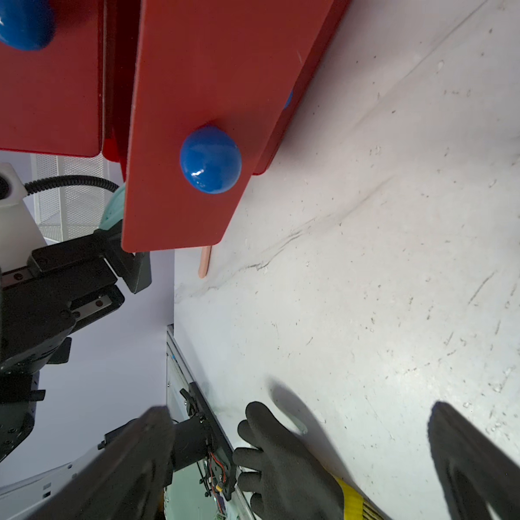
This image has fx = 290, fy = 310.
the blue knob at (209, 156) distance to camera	0.149 m
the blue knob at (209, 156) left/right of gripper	Left
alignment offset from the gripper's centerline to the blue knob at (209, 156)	Left: 0.045 m, up: 0.063 m
